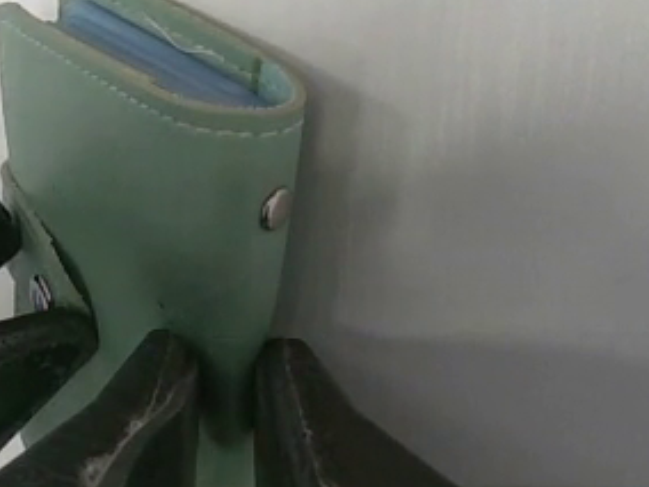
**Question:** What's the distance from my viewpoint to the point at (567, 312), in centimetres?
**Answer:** 11.9 cm

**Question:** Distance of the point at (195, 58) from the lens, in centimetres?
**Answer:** 14.8 cm

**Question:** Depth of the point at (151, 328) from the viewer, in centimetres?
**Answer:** 14.9 cm

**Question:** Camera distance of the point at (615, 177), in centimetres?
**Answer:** 11.0 cm

